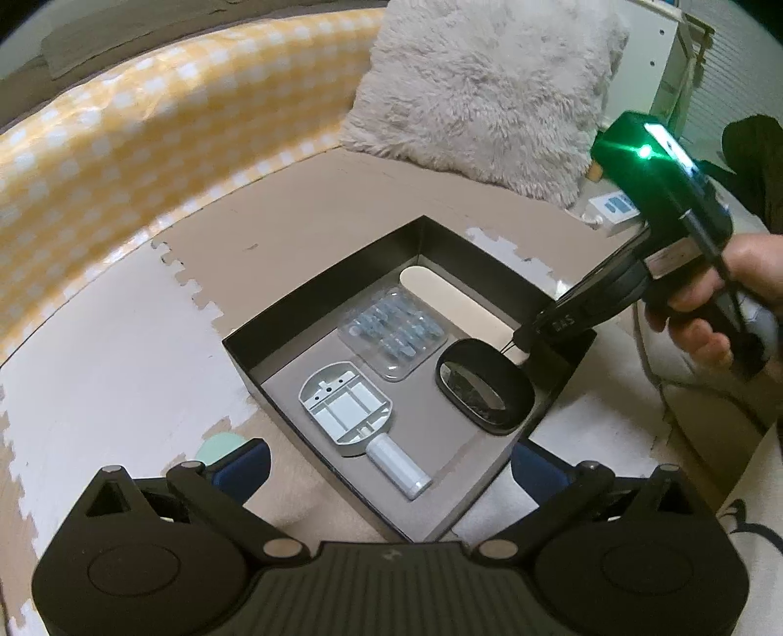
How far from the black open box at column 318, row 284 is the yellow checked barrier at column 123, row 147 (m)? about 0.279 metres
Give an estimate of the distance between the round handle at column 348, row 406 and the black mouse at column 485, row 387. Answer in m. about 0.097 metres
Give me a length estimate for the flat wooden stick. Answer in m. about 0.116 metres
